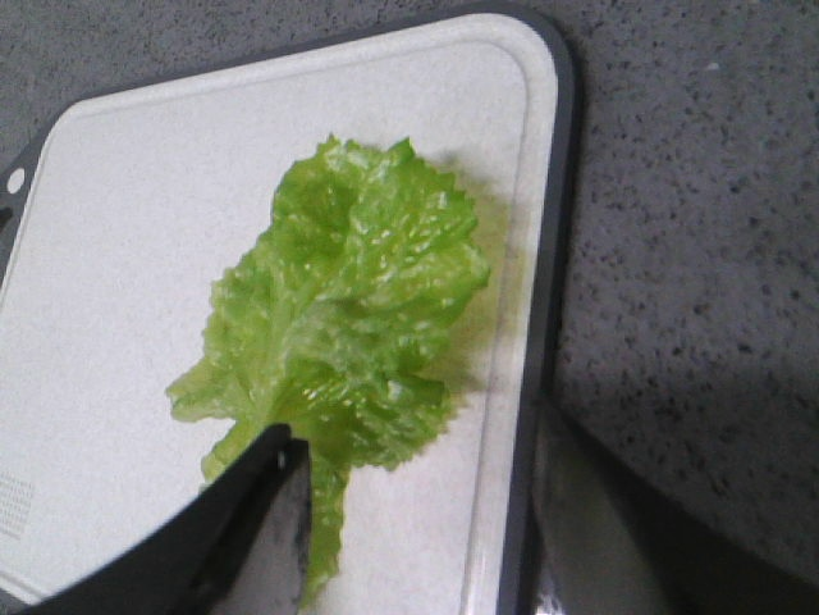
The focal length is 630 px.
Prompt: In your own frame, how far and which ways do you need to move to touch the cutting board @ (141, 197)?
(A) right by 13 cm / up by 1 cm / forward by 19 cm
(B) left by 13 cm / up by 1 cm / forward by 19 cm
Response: B

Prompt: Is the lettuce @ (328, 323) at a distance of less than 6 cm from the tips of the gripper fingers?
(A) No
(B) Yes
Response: A

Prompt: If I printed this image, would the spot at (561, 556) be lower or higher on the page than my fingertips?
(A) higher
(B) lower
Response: B

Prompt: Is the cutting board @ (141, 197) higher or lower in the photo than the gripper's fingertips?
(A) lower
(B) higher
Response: B

